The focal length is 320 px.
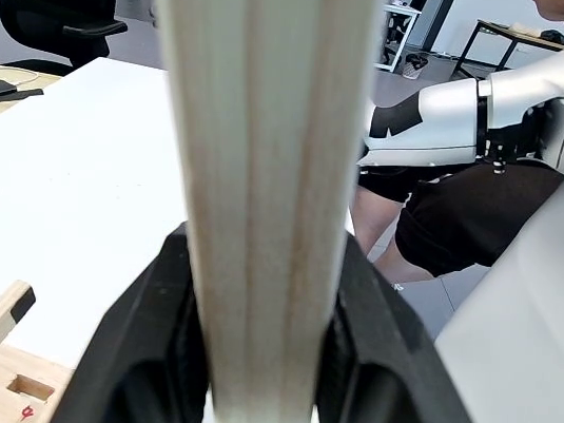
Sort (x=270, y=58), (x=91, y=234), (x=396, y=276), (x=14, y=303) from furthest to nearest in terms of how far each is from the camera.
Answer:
(x=396, y=276) > (x=91, y=234) > (x=14, y=303) > (x=270, y=58)

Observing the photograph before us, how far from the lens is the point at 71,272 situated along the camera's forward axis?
0.377 meters

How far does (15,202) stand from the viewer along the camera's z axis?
1.443 feet

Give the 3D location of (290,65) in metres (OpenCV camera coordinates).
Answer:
(0.001, -0.020, 0.044)

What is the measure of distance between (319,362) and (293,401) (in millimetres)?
14

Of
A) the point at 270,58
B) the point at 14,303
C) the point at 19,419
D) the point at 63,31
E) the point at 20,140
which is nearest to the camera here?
the point at 270,58

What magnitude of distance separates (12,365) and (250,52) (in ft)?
1.143

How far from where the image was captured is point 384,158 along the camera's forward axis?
1.169 feet

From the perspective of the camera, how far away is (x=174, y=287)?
0.060 m

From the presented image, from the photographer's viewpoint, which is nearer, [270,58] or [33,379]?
[270,58]

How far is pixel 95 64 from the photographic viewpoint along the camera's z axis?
2.854ft

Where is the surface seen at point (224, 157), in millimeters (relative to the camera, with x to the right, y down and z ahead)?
(-9, -8, 49)

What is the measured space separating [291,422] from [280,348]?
0.92 inches

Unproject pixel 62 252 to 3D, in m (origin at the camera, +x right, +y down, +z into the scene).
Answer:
(-0.283, 0.053, 0.396)

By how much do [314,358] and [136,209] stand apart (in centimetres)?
48.0

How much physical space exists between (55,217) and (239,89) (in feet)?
1.648

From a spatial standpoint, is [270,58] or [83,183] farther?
[83,183]

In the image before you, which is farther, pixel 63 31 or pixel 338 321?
pixel 63 31

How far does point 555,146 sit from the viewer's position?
28.1 cm

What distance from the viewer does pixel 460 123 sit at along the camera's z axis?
31.2 centimetres

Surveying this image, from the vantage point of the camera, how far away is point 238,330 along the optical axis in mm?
60

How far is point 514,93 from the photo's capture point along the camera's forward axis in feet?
0.946

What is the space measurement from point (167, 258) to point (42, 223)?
1.547 ft
